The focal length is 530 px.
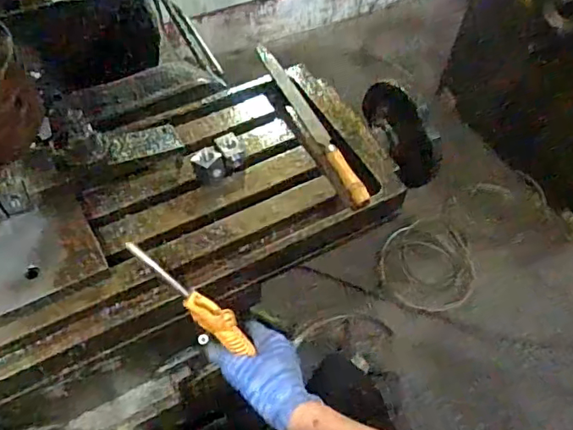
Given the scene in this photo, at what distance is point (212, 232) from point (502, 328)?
101.4cm

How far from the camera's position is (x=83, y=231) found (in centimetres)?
53.1

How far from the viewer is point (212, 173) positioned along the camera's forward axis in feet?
1.912

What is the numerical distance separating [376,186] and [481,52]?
46.68 inches

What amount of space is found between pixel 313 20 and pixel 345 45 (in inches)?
7.00

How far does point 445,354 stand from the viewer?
4.664ft

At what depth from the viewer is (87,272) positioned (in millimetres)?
506

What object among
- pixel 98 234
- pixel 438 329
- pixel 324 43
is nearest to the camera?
pixel 98 234

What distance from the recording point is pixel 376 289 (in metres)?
1.509

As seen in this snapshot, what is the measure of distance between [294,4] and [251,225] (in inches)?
65.29

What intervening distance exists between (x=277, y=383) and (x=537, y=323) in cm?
91.0

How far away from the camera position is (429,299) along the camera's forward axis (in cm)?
145.1

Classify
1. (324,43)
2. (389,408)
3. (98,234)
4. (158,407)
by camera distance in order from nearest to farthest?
(98,234), (158,407), (389,408), (324,43)

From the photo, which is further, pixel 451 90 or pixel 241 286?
pixel 451 90

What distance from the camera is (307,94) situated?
0.686 m

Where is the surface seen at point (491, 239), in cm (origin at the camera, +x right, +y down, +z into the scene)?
(57.4, 6.8, 149.1)

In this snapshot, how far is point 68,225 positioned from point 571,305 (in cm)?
105.1

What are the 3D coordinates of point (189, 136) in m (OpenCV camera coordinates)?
(-0.116, -0.093, 0.633)

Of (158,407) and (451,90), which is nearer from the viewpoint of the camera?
(158,407)

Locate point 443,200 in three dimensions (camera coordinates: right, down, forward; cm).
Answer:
(44.1, -4.1, 148.8)

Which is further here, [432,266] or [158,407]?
[432,266]

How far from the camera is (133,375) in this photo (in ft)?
2.039

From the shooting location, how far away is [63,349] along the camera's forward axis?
1.597 feet
